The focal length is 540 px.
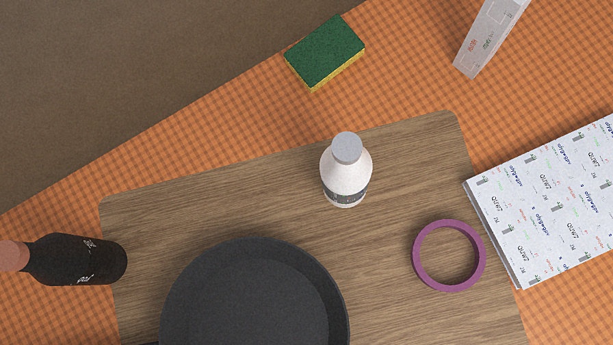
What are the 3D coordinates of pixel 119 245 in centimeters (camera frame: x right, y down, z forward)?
(-25.7, 10.0, 74.7)

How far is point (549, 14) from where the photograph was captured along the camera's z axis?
77.9 centimetres

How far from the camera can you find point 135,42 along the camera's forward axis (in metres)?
1.003

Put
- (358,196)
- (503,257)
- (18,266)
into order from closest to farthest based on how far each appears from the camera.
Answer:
(18,266)
(358,196)
(503,257)

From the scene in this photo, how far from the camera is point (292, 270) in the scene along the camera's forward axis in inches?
28.61

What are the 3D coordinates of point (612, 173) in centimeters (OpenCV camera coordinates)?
(39.6, 0.1, 70.3)

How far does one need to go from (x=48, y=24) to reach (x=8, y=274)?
0.380 meters

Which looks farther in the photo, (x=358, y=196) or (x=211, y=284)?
(x=211, y=284)

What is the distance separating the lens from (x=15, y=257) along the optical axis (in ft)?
1.709

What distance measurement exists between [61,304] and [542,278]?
635mm

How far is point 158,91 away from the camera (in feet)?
3.990

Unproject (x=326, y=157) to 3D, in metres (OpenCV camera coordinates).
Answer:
(0.022, -0.017, 0.593)

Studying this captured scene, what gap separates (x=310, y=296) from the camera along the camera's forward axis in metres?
0.719

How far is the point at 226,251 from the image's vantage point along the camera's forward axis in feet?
2.329

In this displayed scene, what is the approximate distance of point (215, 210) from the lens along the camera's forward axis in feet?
2.470

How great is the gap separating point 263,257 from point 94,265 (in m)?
0.212

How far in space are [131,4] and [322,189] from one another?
462 mm

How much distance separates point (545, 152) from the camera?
71.3 cm

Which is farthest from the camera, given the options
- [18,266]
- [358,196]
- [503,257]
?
[503,257]

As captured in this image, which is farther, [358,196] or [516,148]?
[516,148]

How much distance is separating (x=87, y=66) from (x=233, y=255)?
506 millimetres

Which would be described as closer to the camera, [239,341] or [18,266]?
[18,266]

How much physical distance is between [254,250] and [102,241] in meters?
0.194
